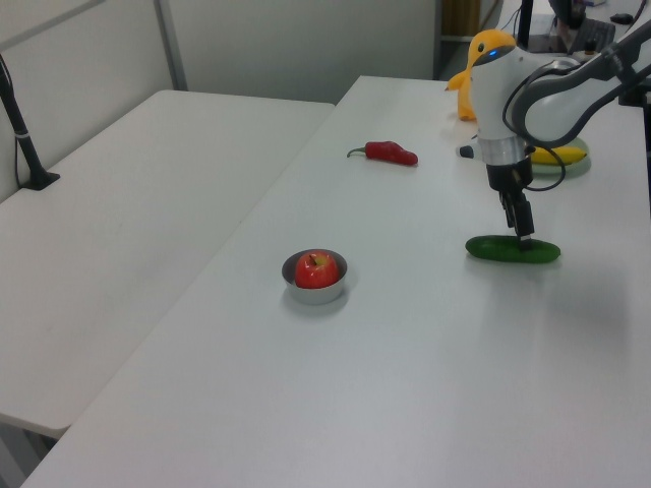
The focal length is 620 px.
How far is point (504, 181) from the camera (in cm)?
106.5
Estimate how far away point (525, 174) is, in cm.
105.8
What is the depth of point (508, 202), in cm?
109.8
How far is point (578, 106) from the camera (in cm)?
87.2
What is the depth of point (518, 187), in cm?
106.5
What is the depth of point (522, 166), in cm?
104.9
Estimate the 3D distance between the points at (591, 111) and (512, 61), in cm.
15.7
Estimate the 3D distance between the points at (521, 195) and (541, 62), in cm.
22.6
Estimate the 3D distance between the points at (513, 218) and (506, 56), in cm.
28.3
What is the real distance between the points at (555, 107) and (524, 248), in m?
0.305
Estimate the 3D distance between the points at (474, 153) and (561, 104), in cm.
22.3
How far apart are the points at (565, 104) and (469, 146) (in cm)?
22.8
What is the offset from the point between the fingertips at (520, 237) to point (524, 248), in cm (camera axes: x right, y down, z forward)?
-0.9, 2.0, -5.1
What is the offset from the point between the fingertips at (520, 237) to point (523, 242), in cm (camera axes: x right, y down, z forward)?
-1.3, 1.0, -5.8
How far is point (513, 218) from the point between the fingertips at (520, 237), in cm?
7.8
